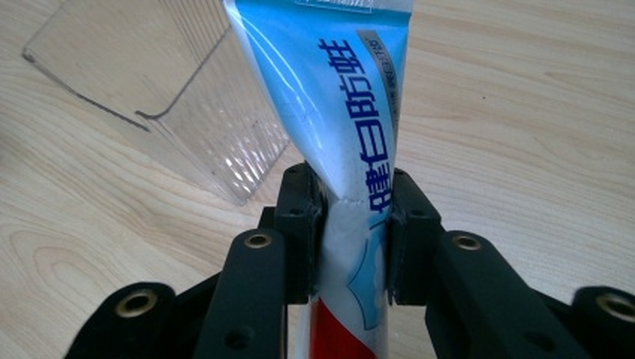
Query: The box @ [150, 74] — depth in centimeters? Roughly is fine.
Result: 23 centimetres
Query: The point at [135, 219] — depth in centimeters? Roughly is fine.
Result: 24 centimetres
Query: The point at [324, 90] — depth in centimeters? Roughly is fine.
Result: 7 centimetres
